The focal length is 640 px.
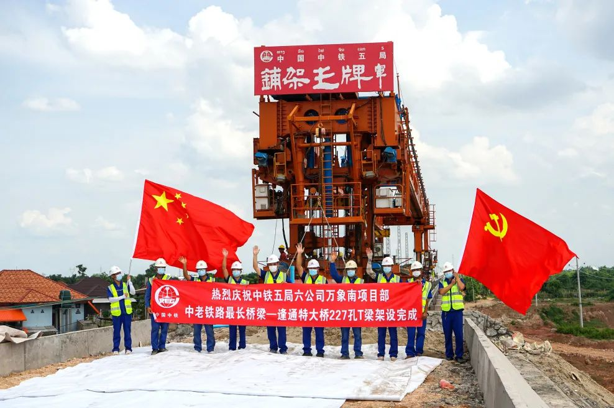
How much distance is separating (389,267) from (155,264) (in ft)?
16.1

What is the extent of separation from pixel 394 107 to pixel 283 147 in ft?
12.3

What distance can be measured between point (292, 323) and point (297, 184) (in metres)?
7.69

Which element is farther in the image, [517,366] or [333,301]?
[333,301]

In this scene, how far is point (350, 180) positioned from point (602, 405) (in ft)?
34.8

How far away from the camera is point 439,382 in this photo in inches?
392

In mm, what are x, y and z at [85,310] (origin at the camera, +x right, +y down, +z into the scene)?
(-14281, 6870, 41000)

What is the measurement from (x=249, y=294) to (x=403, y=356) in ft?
10.9

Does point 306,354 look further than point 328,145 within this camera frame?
No

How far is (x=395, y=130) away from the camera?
19.9 meters

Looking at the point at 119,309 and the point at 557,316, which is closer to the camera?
the point at 119,309

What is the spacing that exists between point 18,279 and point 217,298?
30.1m

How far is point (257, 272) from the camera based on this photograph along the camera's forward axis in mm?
13086

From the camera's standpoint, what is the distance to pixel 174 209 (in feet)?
44.3

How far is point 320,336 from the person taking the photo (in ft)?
41.3

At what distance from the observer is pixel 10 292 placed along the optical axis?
36562 millimetres

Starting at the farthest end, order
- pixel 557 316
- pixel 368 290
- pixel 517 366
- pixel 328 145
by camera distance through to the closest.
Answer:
pixel 557 316 > pixel 328 145 > pixel 368 290 > pixel 517 366

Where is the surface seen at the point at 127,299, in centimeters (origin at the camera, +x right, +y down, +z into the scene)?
(-377, 201, 1339)

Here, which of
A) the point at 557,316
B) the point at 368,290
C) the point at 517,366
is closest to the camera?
the point at 517,366

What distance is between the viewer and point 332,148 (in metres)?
19.4

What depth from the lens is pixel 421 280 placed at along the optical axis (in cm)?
1270

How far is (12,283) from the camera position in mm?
37812

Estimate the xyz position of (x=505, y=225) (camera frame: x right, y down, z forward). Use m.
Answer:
(3.36, 0.36, 10.75)
